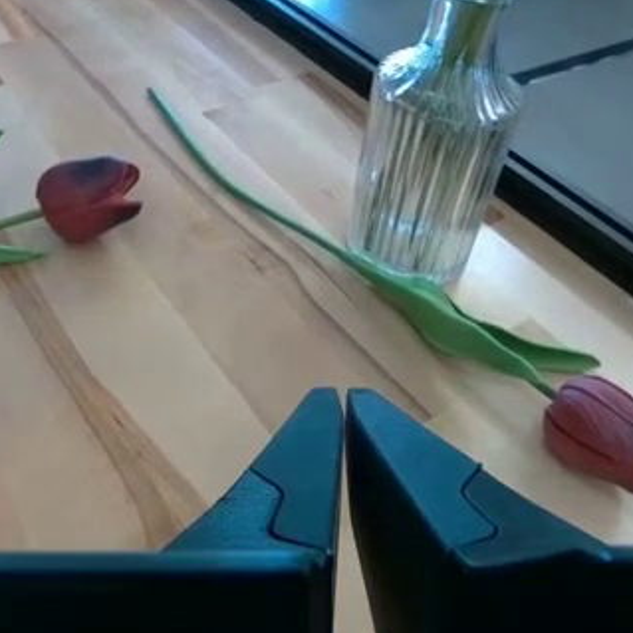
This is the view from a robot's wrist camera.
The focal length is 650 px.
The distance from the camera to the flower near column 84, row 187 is 279 mm.
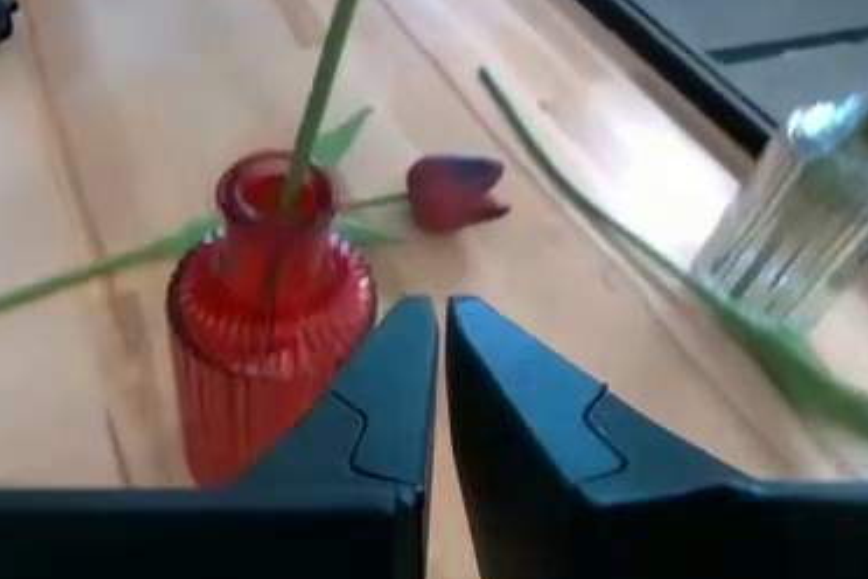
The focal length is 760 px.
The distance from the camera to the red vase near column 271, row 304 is 192 mm.
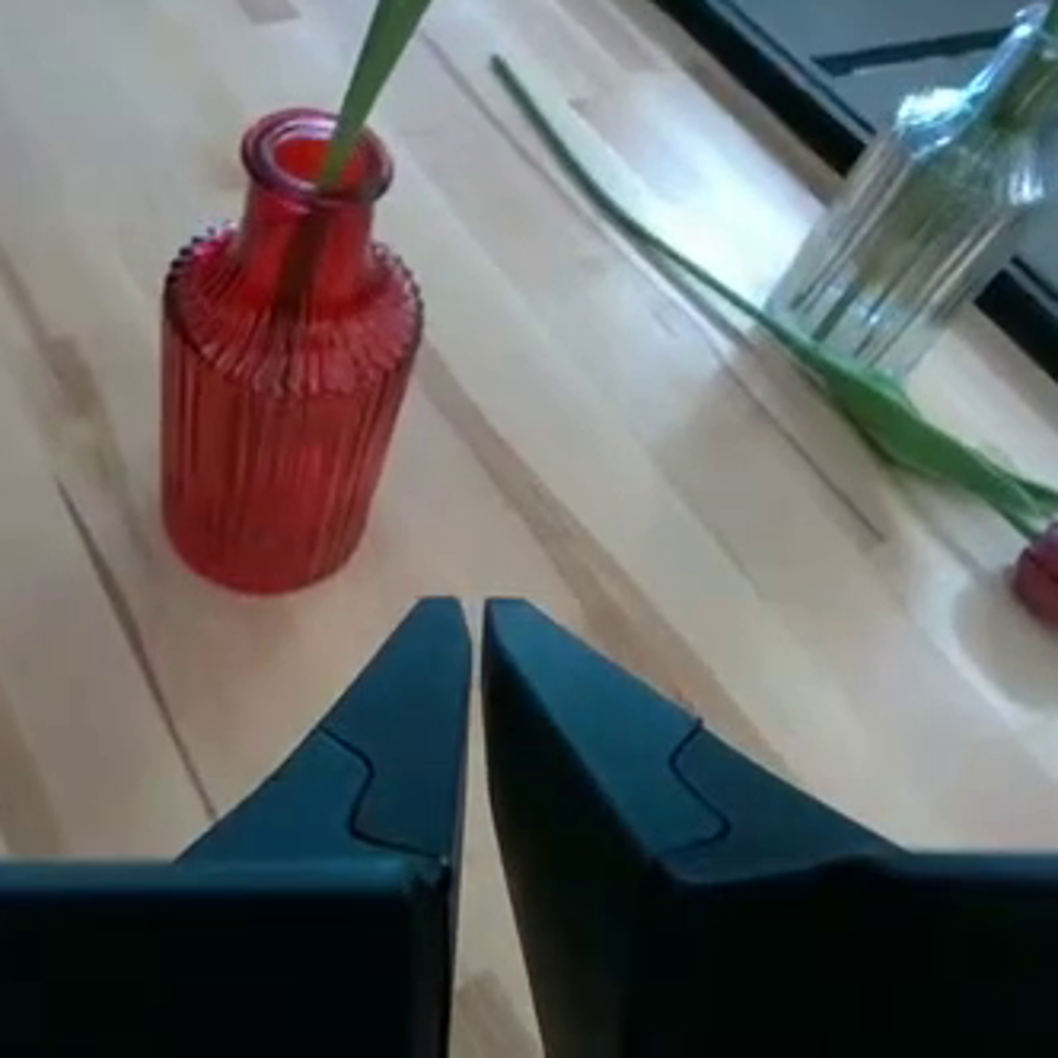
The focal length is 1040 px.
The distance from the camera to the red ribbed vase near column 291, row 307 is 214 mm.
